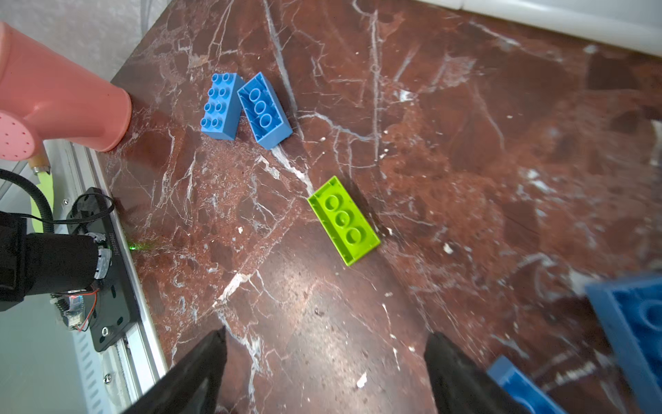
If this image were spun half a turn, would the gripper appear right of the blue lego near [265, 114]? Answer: No
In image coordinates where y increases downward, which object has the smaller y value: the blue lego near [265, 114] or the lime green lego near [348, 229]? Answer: The blue lego
